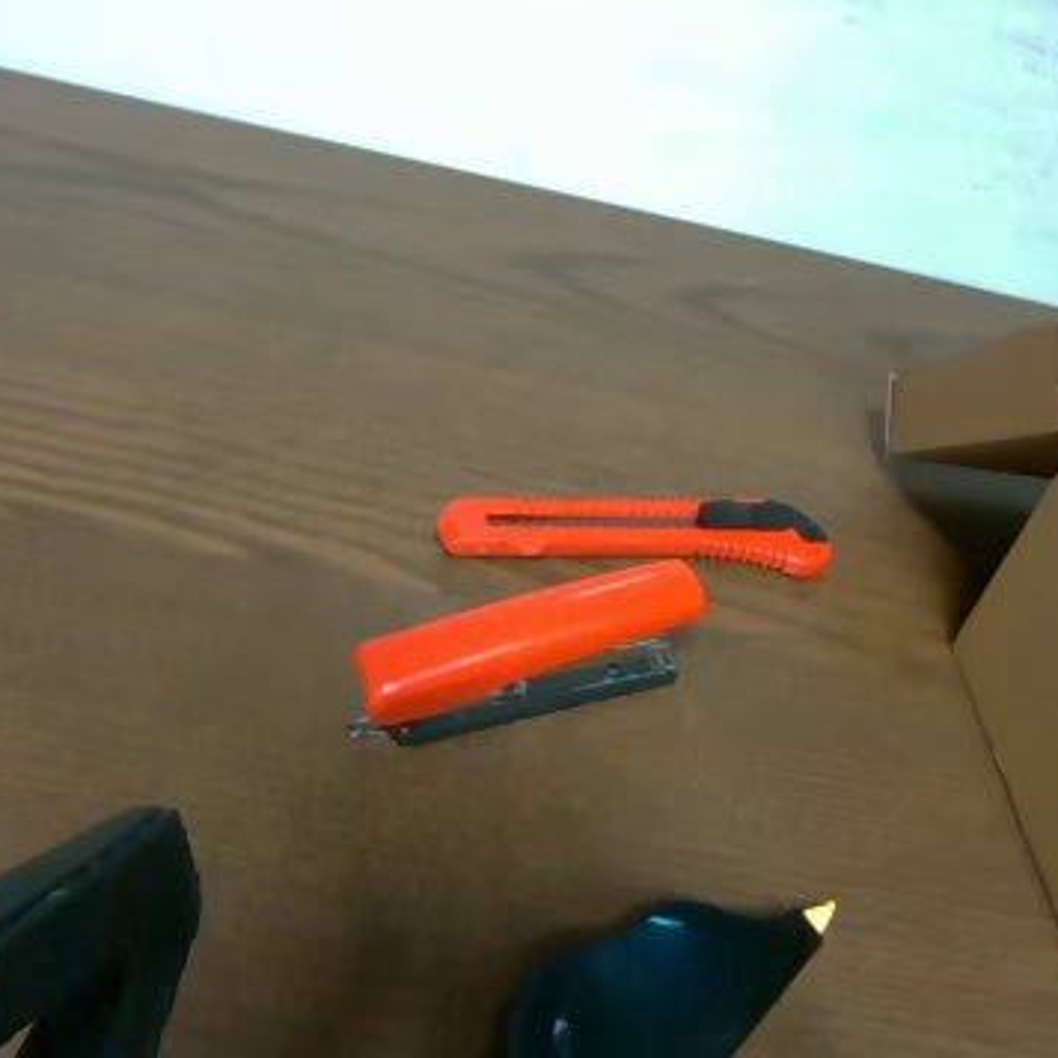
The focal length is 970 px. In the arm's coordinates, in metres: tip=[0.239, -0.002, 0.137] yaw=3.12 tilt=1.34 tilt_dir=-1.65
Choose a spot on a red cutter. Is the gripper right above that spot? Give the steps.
Red cutter: pixel (756, 533)
Where the gripper would land: below the image
Offset right in the image: about 0.076 m
Offset up in the image: about 0.225 m
Image right, in the arm's axes = (cos(yaw), sin(yaw)) = (cos(3.12), sin(3.12)) = (-1.000, 0.022)
Image up, in the arm's axes = (-sin(yaw), cos(yaw)) = (-0.022, -1.000)
Move = offset right * image right + offset up * image up = 0.076 * (-1.000, 0.022) + 0.225 * (-0.022, -1.000) = (-0.081, -0.223) m
Goal = tip + move = (0.239, -0.002) + (-0.081, -0.223) = (0.158, -0.225) m
Length of the move = sqrt((-0.081)^2 + (-0.223)^2) = 0.237 m
Lined up (within 0.02 m)? 0.237 >= 0.02, so no
